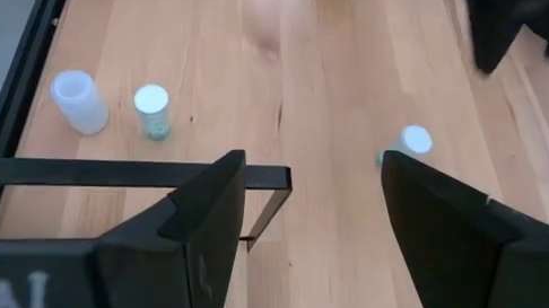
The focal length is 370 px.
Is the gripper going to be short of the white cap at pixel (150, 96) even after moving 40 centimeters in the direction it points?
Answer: no
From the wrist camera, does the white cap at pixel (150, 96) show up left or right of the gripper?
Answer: left
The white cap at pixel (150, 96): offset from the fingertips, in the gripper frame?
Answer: left 11.5 centimeters, down 4.0 centimeters, forward 18.5 centimeters
